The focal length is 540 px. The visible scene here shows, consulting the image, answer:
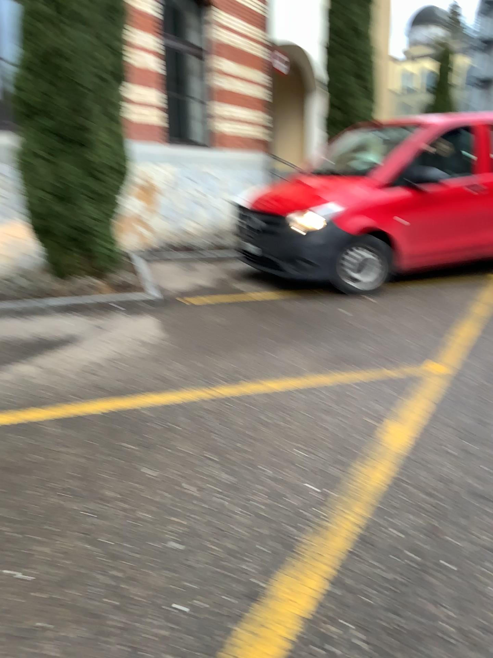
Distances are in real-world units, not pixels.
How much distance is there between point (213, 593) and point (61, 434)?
1.39 meters

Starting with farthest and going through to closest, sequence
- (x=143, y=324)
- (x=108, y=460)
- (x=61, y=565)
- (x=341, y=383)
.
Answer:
(x=143, y=324) > (x=341, y=383) > (x=108, y=460) > (x=61, y=565)

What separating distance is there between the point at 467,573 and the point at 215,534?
0.91 metres

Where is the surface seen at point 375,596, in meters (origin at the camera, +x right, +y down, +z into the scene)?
(0.42, 0.88, 1.74)

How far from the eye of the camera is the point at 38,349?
3.92m

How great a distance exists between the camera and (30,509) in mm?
2244

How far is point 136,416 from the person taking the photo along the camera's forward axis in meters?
2.98

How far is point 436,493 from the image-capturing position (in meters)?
2.36

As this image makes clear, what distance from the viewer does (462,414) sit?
322cm

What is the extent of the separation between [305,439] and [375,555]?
864mm

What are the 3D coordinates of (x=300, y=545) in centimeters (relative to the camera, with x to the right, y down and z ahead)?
(20, 80, 194)

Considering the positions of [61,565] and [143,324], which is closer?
[61,565]

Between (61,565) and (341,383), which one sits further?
(341,383)

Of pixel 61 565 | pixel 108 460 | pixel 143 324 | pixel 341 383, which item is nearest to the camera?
pixel 61 565

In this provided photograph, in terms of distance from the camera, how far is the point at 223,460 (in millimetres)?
2580

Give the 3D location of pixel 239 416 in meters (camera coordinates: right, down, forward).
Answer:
(-0.04, 0.52, 2.98)

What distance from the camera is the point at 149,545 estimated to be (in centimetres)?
201

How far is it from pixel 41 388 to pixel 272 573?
2.24 metres

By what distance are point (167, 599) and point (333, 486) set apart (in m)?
0.92

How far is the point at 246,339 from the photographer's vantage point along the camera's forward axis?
169 inches

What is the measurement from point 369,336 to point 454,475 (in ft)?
6.23

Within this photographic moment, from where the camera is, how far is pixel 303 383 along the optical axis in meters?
3.30
